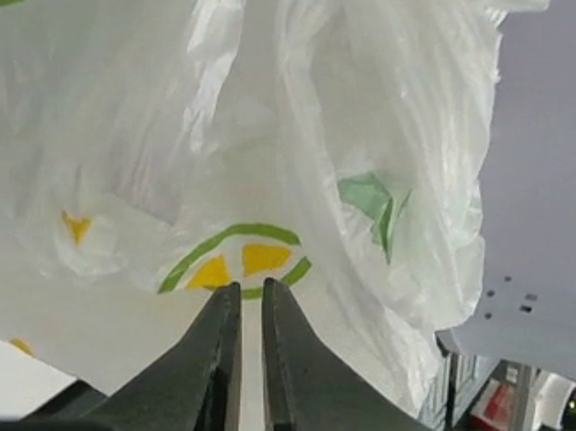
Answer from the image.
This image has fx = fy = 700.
the spot at (221,373) to the spot at (318,417) straight line (centimeters):
2.2
distance from camera to the spot at (559,117) (centimeters):
77.0
camera-to-spot at (393,264) distance (centimeters):
14.6
which farther the spot at (318,417) or the spot at (453,30):
spot at (453,30)
camera-to-spot at (221,373) distance (centimeters):
9.5
larger camera distance the spot at (195,371) or the spot at (359,62):
spot at (359,62)
